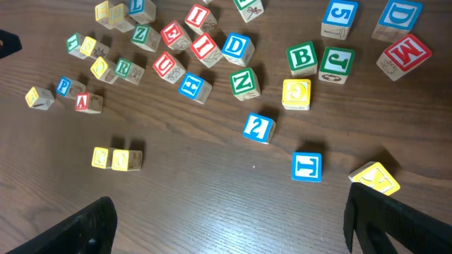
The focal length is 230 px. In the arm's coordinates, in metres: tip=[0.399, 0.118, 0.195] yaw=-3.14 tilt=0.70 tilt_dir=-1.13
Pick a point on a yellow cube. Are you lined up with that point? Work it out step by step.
Yellow cube: pixel (371, 175)
Going straight down, the gripper lands at: (280, 184)
Error right in the image: about 0.092 m
Error up in the image: about 0.013 m
Image right, in the arm's axes = (cos(yaw), sin(yaw)) = (cos(-3.14), sin(-3.14)) = (-1.000, -0.002)
Image up, in the arm's axes = (-sin(yaw), cos(yaw)) = (0.002, -1.000)
Move = error right * image right + error up * image up = 0.092 * (-1.000, -0.002) + 0.013 * (0.002, -1.000) = (-0.092, -0.013) m
New position = tip + move = (0.399, 0.118) + (-0.092, -0.013) = (0.307, 0.105) m
Distance to move = sqrt((-0.092)^2 + (-0.013)^2) = 0.093 m
Lined up (within 0.02 m)? 0.093 >= 0.02, so no
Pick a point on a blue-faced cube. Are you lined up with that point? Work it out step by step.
Blue-faced cube: pixel (306, 161)
Going straight down, the gripper lands at: (280, 184)
Error right in the image: about 0.033 m
Error up in the image: about 0.027 m
Image right, in the arm's axes = (cos(yaw), sin(yaw)) = (cos(-3.14), sin(-3.14)) = (-1.000, -0.002)
Image up, in the arm's axes = (-sin(yaw), cos(yaw)) = (0.002, -1.000)
Move = error right * image right + error up * image up = 0.033 * (-1.000, -0.002) + 0.027 * (0.002, -1.000) = (-0.033, -0.027) m
New position = tip + move = (0.399, 0.118) + (-0.033, -0.027) = (0.366, 0.091) m
Distance to move = sqrt((-0.033)^2 + (-0.027)^2) = 0.043 m
Lined up (within 0.02 m)? 0.043 >= 0.02, so no
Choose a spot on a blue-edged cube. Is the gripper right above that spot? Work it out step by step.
Blue-edged cube: pixel (195, 88)
Going straight down, the gripper lands at: (280, 184)
Error right in the image: about -0.102 m
Error up in the image: about 0.124 m
Image right, in the arm's axes = (cos(yaw), sin(yaw)) = (cos(-3.14), sin(-3.14)) = (-1.000, -0.002)
Image up, in the arm's axes = (-sin(yaw), cos(yaw)) = (0.002, -1.000)
Move = error right * image right + error up * image up = -0.102 * (-1.000, -0.002) + 0.124 * (0.002, -1.000) = (0.102, -0.124) m
New position = tip + move = (0.399, 0.118) + (0.102, -0.124) = (0.501, -0.006) m
Distance to move = sqrt(0.102^2 + (-0.124)^2) = 0.161 m
Lined up (within 0.02 m)? 0.161 >= 0.02, so no
